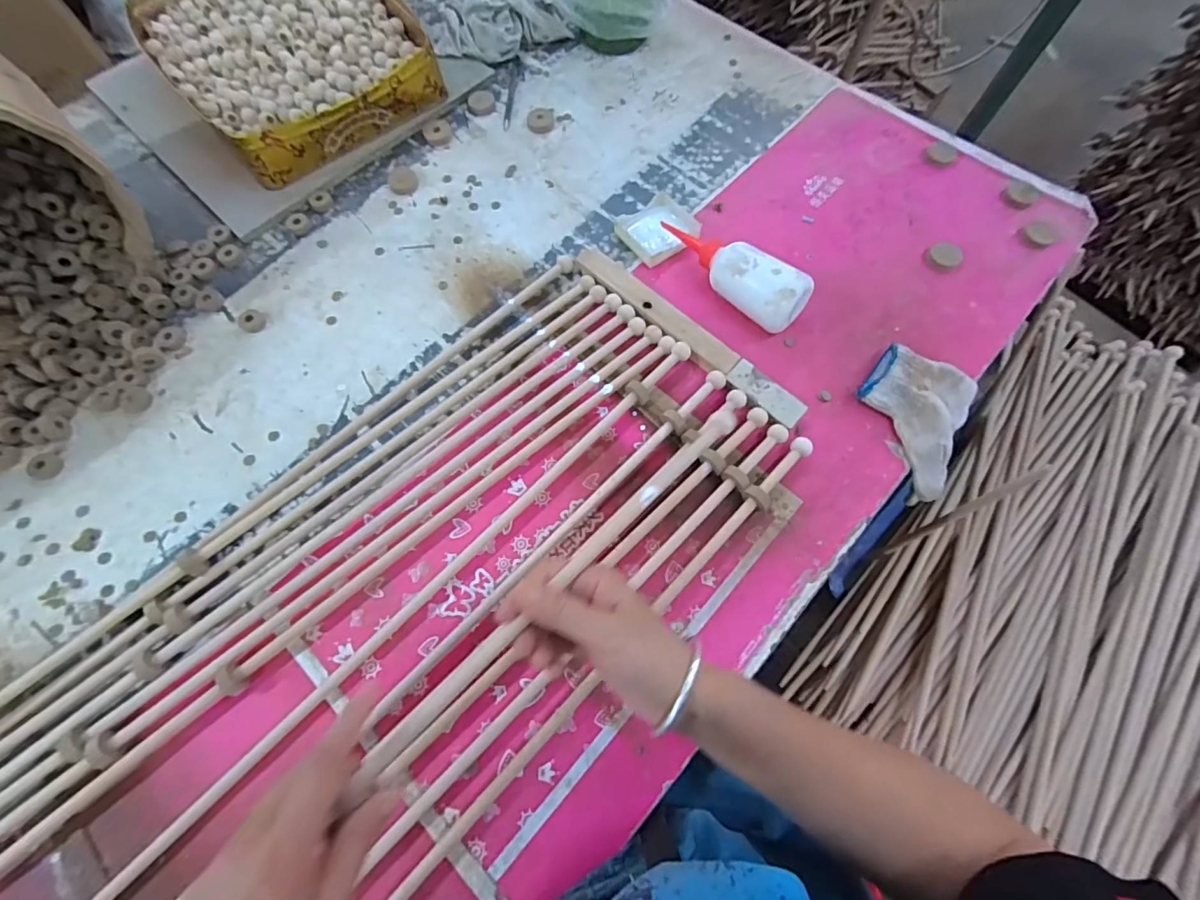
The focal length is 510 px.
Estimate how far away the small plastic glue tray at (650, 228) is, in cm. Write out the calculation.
Endpoints: (633, 252), (685, 208)
True size ≈ 7.9 cm
Apparent size = √((685 − 633)² + (252 − 208)²) = 68 px
Distance from the camera = focal length × true size / apparent size = 510 × 7.9 / 68 = 59.2 cm
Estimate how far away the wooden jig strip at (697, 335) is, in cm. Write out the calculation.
Endpoints: (580, 253), (799, 419)
True size ≈ 28.7 cm
Apparent size = √((799 − 580)² + (419 − 253)²) = 275 px
Distance from the camera = focal length × true size / apparent size = 510 × 28.7 / 275 = 53.2 cm
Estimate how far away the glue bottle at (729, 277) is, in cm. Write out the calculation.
Endpoints: (662, 220), (798, 315)
True size ≈ 17.6 cm
Apparent size = √((798 − 662)² + (315 − 220)²) = 166 px
Distance from the camera = focal length × true size / apparent size = 510 × 17.6 / 166 = 54.1 cm
